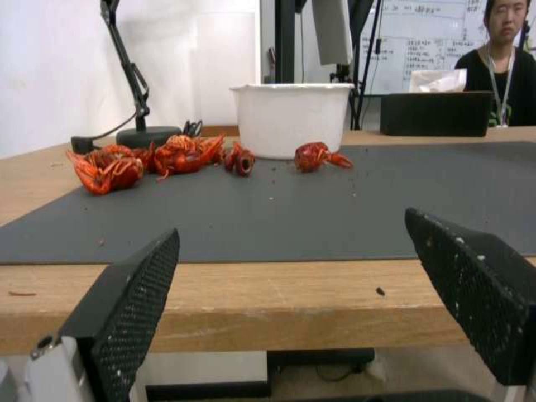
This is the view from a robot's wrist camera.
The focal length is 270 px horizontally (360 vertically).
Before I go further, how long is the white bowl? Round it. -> 18cm
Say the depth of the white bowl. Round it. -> 42cm
